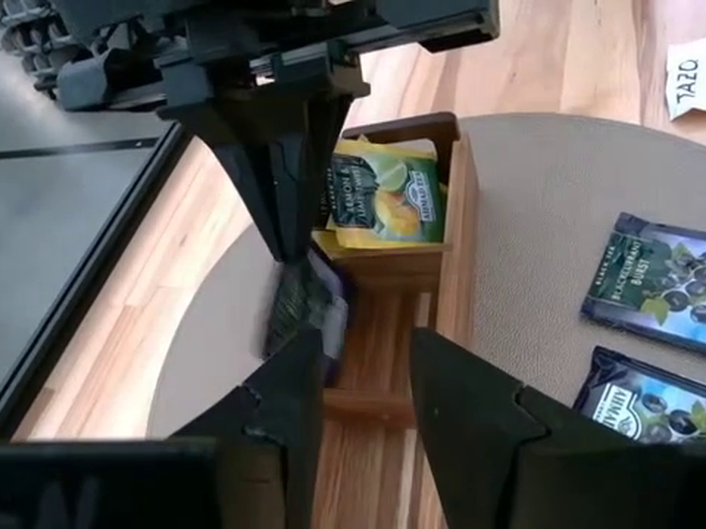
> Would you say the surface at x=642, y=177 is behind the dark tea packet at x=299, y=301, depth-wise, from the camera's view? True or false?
True
